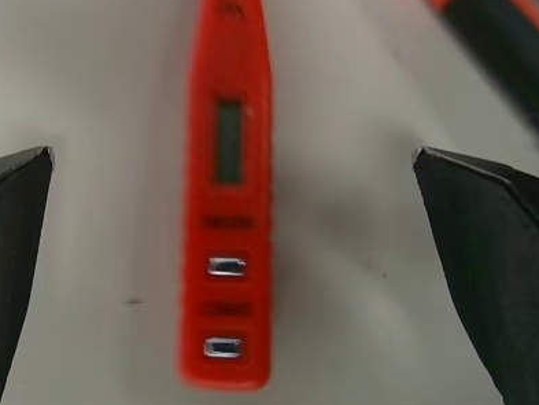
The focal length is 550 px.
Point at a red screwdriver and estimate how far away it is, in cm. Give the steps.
Position in the image: (226, 250)
Edges: (188, 100), (271, 101)
Size in pixels = sqrt((271 - 188)**2 + (101 - 100)**2) = 83 px
True size ~ 1.5 cm
Distance from the camera = focal length * true size / size in pixels = 550 * 1.5 / 83 = 9.9 cm
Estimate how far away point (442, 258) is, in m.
0.092
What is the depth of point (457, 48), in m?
0.103
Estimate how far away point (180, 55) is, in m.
0.104
